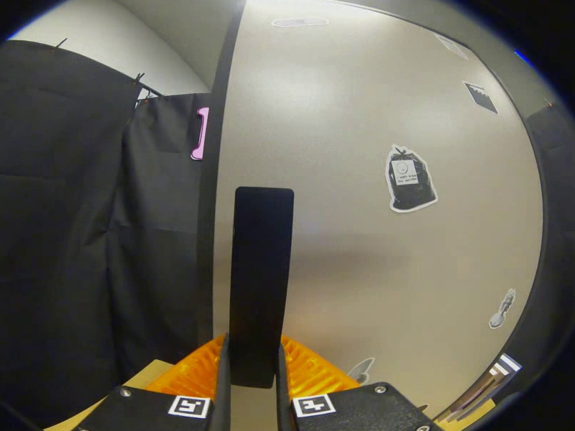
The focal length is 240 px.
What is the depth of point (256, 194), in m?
0.110
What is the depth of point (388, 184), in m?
0.134
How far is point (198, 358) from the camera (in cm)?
10.5
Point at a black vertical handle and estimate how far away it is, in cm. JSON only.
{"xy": [264, 205], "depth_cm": 11.0}
